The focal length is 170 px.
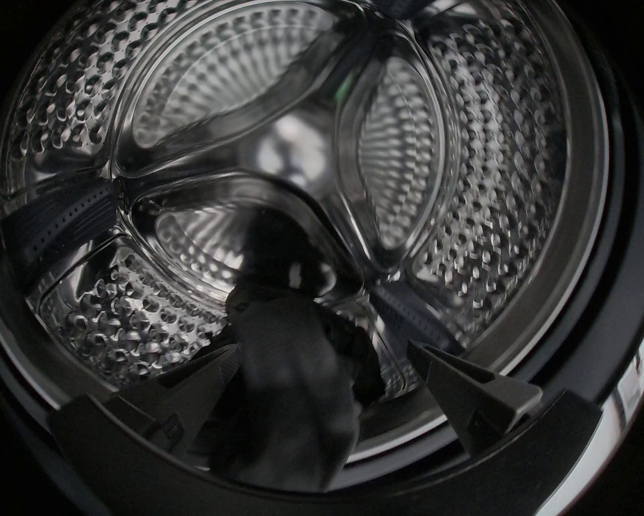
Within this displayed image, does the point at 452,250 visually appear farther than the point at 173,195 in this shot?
Yes

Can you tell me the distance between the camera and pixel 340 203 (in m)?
0.204

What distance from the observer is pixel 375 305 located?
0.843 ft

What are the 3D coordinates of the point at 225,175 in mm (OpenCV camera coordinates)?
(-103, -89, 162)

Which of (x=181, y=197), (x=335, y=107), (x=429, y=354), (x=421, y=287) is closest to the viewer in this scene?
(x=429, y=354)

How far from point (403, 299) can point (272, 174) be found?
0.227 metres

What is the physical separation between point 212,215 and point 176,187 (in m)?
0.057

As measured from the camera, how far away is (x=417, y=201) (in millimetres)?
249

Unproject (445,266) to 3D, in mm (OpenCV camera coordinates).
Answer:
(190, 14, 233)

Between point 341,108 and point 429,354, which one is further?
point 341,108

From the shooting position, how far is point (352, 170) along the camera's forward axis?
18.4 centimetres

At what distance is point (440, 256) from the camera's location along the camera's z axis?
0.244m

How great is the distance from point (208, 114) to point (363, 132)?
16.6 centimetres

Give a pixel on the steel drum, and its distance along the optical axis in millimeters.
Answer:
(280, 147), 156 millimeters

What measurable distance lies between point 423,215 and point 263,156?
0.250 m

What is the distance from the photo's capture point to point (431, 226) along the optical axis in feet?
0.858

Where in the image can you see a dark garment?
(296, 389)

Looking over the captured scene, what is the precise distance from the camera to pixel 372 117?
6.46 inches

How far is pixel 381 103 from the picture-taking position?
15.8 centimetres
